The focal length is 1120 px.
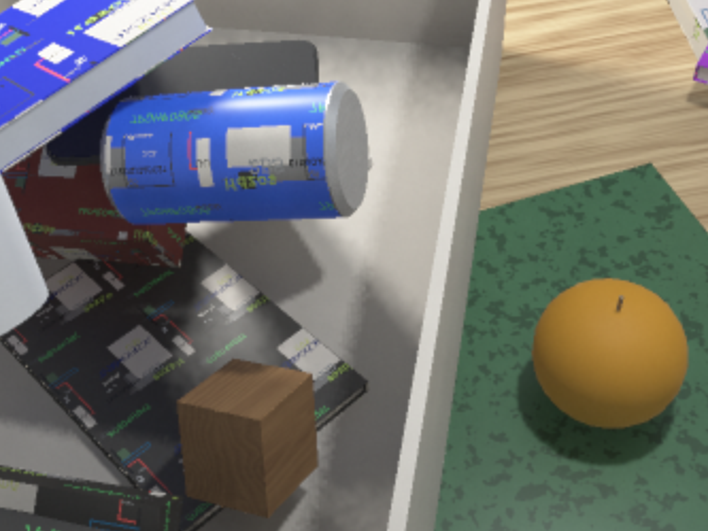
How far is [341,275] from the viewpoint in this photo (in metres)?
0.727

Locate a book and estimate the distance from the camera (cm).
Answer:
(49, 60), 55.6 cm

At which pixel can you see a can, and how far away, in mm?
[237, 156], 523 mm

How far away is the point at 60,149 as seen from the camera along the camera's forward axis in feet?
1.994

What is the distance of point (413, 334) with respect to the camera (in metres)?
0.695

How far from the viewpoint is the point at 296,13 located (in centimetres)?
88.3

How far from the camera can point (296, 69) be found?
62.4cm
